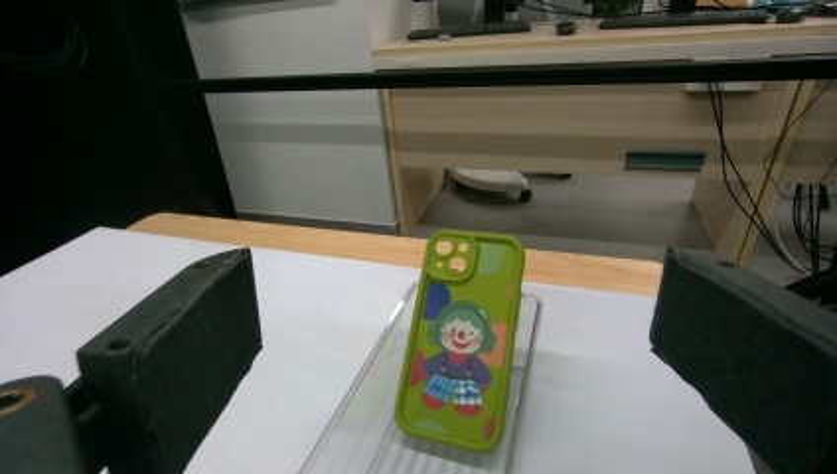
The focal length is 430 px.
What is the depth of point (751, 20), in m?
1.177
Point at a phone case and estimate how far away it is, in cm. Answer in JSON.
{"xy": [460, 342], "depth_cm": 30.5}
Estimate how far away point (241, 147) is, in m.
1.803
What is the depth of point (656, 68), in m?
0.924
